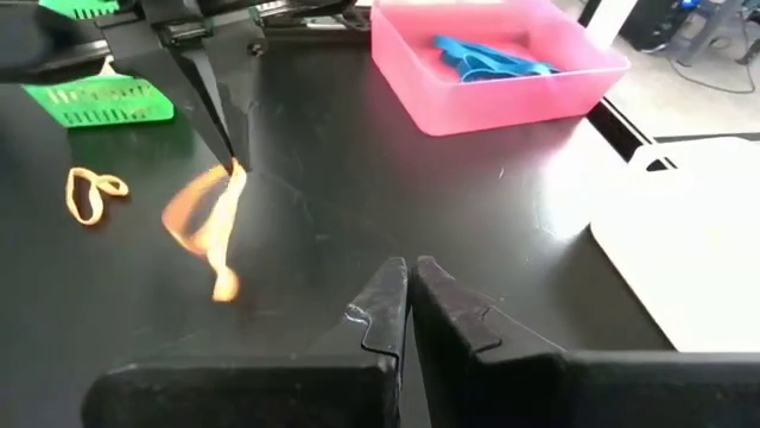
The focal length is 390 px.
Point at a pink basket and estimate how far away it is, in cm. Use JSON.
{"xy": [524, 27], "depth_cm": 54.1}
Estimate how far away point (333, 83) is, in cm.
43.8
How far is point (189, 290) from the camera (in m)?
0.260
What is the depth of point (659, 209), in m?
0.272
